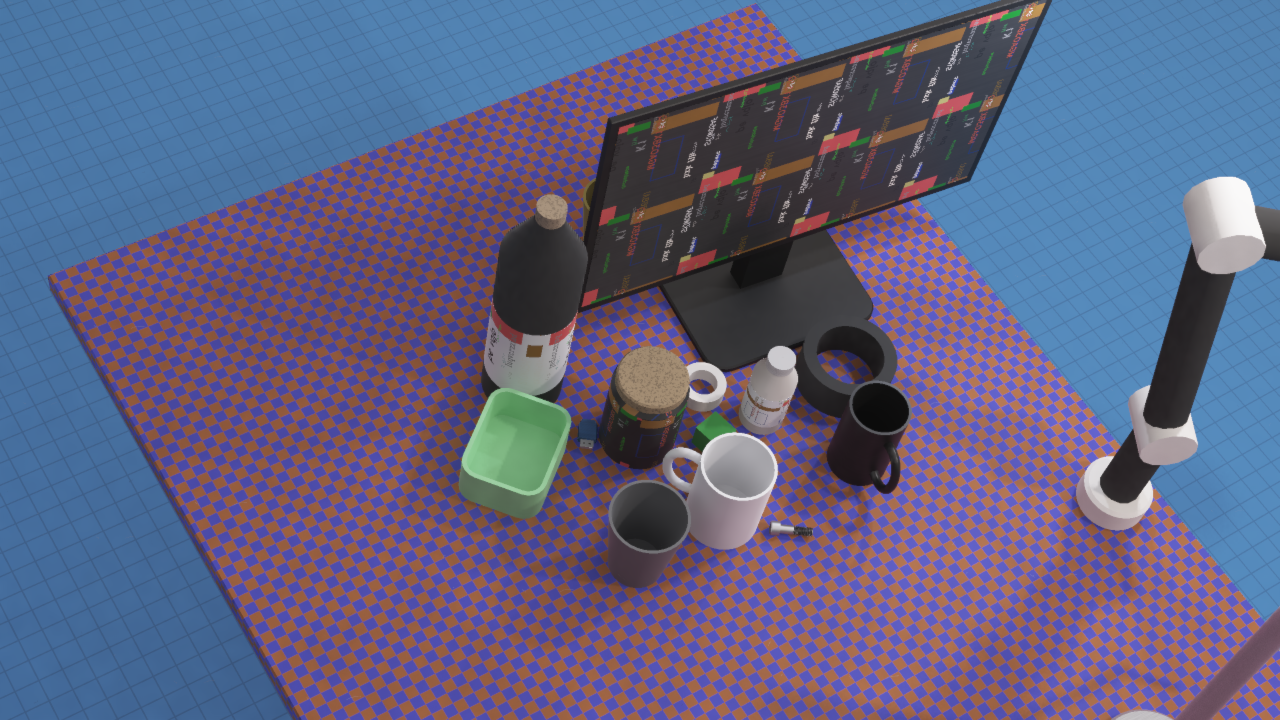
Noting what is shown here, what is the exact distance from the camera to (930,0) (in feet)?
11.686

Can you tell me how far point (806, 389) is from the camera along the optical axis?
85.60 inches

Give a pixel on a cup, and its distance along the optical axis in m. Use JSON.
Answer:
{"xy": [645, 528], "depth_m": 2.041}

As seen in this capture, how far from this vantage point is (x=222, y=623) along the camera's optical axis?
271.2 centimetres

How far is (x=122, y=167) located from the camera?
310.5 cm

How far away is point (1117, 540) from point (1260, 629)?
40.3cm

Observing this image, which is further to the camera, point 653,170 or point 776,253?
point 776,253

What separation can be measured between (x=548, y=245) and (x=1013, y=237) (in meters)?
1.555

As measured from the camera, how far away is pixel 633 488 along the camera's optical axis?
1.984 meters

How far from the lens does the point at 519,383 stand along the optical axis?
2.070m

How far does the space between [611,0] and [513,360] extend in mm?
1546

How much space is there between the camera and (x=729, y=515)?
200.8cm

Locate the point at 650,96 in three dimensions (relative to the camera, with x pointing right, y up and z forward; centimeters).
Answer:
(1.3, 31.9, 239.5)

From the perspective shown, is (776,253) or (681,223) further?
(776,253)

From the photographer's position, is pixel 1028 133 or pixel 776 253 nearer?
pixel 776 253

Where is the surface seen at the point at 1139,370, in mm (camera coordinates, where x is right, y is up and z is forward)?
(800, -17, 3175)

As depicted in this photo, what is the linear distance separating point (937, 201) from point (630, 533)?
4.686 feet

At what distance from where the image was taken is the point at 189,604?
2.720 m
